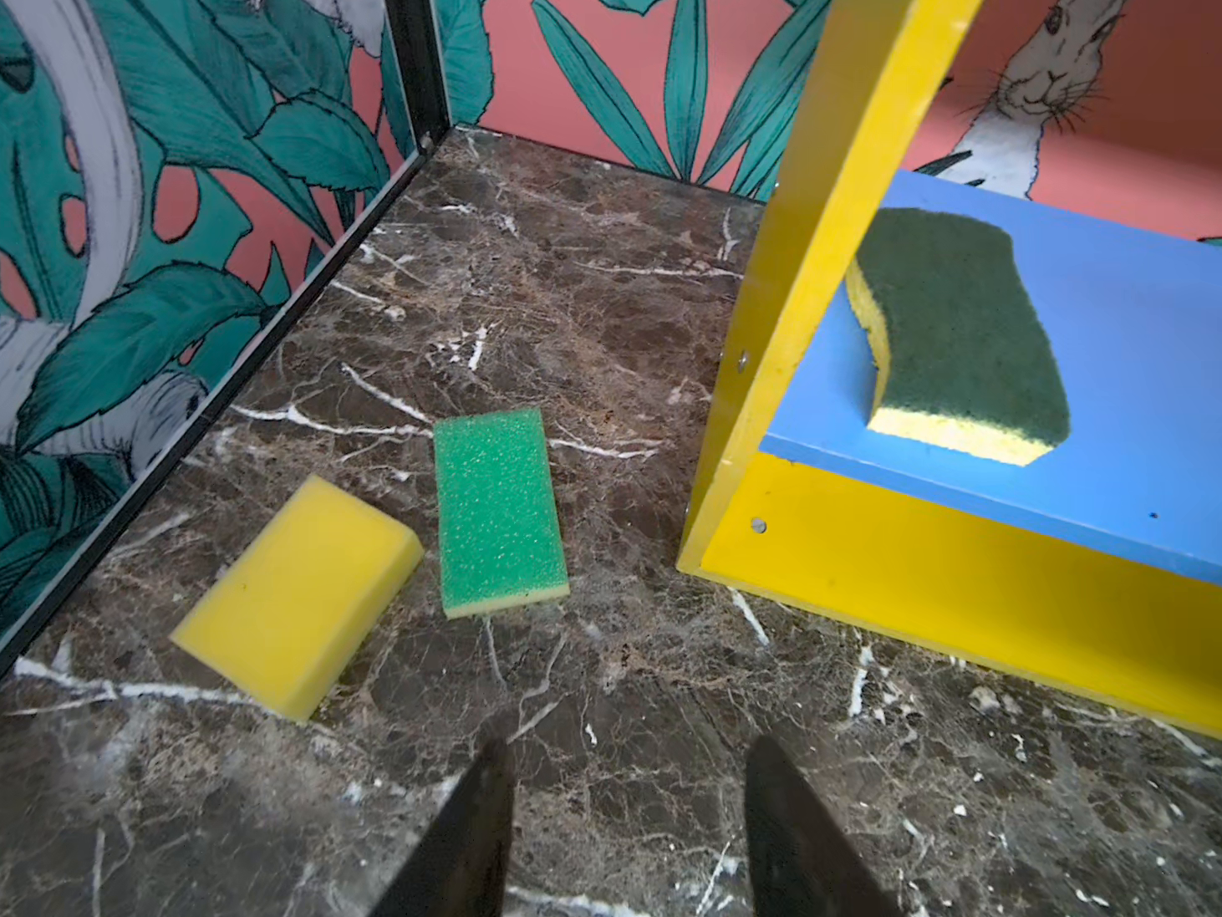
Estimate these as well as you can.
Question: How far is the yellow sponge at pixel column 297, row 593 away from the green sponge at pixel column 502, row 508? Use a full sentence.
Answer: From the yellow sponge at pixel column 297, row 593 to the green sponge at pixel column 502, row 508 it is 110 mm.

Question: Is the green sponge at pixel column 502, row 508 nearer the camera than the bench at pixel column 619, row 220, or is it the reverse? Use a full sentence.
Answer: In this photo, of the green sponge at pixel column 502, row 508 and the bench, the one closer to the camera is the green sponge.

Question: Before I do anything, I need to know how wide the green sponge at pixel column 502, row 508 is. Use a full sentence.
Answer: The green sponge at pixel column 502, row 508 is roughly 67 mm across.

